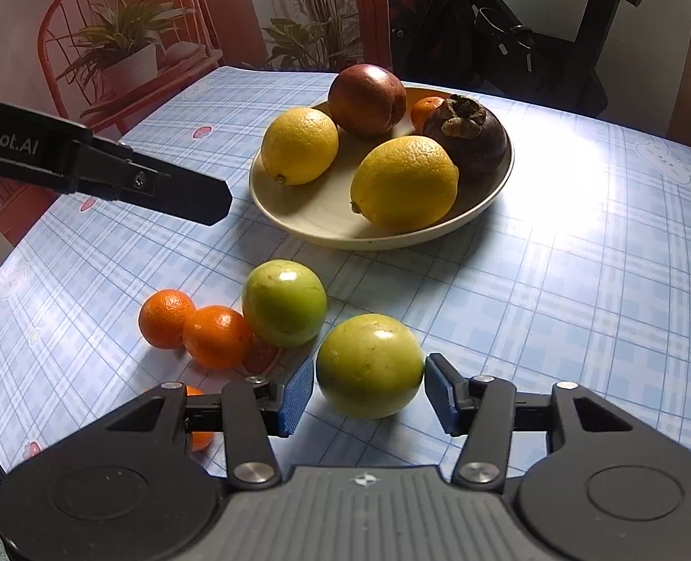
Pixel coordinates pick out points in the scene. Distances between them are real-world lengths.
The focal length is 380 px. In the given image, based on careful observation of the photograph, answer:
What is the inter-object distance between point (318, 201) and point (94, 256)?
0.212 metres

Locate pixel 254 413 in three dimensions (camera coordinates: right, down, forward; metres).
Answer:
(-0.020, 0.029, 0.080)

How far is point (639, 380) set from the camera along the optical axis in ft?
0.486

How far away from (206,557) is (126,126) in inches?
36.57

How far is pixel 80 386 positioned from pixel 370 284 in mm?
206

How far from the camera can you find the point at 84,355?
22.7 centimetres

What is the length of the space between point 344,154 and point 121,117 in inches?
28.00

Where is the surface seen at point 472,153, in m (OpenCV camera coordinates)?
(0.076, -0.077, 0.216)

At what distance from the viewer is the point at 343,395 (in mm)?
124

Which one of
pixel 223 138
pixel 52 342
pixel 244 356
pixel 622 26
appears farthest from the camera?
pixel 622 26

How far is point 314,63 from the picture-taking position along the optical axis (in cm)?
88.9

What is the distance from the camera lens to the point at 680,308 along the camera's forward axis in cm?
16.2

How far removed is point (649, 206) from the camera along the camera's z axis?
0.696 feet

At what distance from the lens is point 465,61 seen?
892 mm

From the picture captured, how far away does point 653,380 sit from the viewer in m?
0.145

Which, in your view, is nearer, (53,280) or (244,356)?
(244,356)

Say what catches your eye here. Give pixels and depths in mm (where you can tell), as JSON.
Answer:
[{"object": "mangosteen", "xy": [471, 135], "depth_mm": 210}, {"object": "red apple", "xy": [366, 99], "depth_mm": 263}, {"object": "beige plate", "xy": [317, 222]}]

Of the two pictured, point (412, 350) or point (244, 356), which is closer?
point (412, 350)
